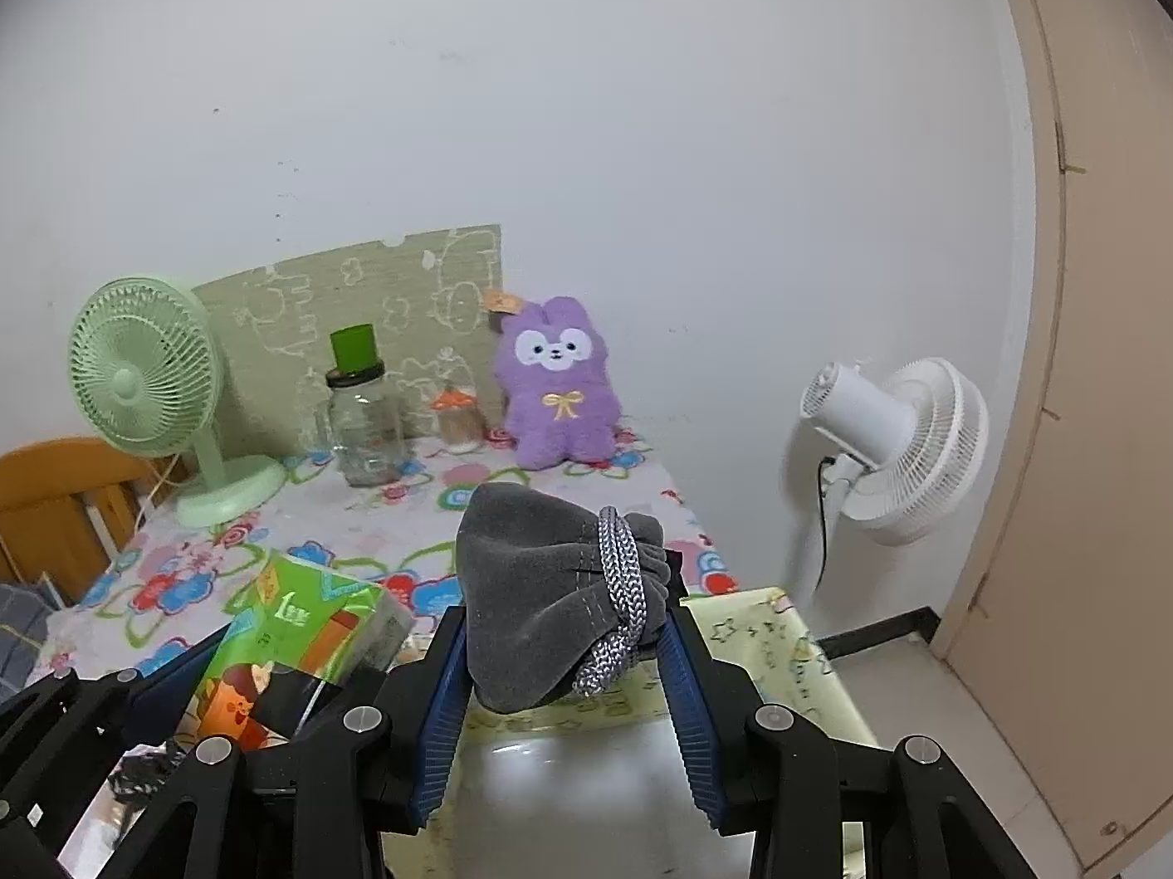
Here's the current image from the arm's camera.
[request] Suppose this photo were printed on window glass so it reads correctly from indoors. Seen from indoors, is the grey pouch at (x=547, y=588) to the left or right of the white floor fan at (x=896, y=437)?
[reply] Left
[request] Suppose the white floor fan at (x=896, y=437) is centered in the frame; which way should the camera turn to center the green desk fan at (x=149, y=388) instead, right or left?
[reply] Left
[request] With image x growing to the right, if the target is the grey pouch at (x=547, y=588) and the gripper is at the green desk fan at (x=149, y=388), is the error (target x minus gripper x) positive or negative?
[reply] Positive
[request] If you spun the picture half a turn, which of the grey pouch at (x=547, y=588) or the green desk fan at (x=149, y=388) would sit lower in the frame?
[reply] The green desk fan
